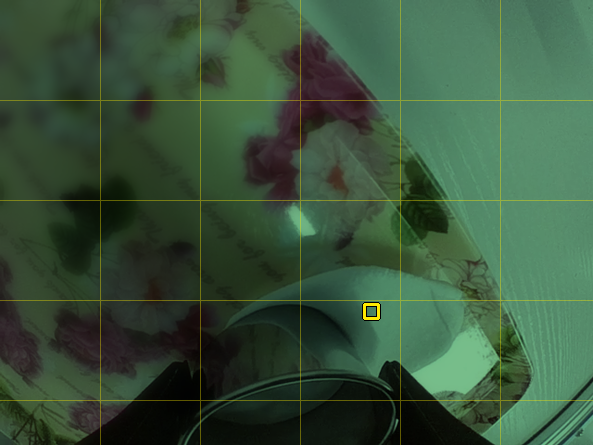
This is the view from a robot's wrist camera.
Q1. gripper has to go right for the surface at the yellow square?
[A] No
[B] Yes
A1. B

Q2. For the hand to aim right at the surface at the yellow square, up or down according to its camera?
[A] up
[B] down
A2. A

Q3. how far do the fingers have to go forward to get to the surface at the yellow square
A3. 0.9cm

